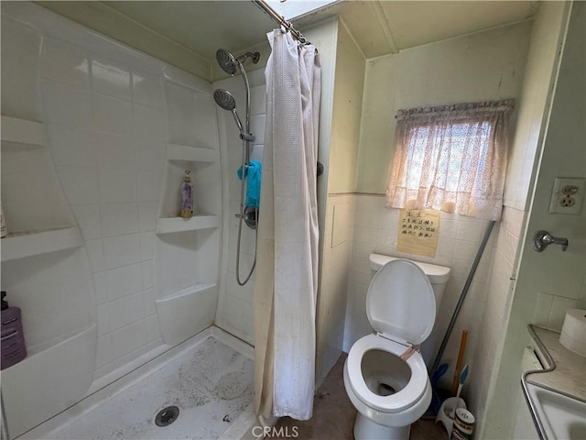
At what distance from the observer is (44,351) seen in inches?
40.5

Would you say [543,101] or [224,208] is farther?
[224,208]

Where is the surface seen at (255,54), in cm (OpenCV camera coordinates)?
(-22, -98, 133)

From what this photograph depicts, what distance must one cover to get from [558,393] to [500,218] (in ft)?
2.75

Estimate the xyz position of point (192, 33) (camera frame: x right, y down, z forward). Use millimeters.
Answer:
(-567, -1054, 1273)

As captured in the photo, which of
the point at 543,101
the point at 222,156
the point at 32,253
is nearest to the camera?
the point at 543,101

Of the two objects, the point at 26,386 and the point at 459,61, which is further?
the point at 459,61

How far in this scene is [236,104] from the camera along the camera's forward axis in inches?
58.7

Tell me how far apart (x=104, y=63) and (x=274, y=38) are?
882mm

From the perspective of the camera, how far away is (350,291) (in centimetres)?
165

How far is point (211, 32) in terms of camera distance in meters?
1.25

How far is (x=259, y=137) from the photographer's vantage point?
1.42 metres

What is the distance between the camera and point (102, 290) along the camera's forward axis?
124 cm

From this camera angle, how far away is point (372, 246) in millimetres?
1538

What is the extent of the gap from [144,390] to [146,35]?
202cm

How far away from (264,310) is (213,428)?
26.1 inches

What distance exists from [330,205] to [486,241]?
2.78ft

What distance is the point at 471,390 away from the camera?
122 centimetres

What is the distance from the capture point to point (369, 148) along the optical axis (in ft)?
4.86

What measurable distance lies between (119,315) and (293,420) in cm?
115

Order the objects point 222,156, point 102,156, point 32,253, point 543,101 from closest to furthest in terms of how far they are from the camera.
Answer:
1. point 543,101
2. point 32,253
3. point 102,156
4. point 222,156

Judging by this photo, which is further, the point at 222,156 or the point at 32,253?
the point at 222,156

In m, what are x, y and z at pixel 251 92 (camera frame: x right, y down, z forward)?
(-0.26, -0.80, 1.41)
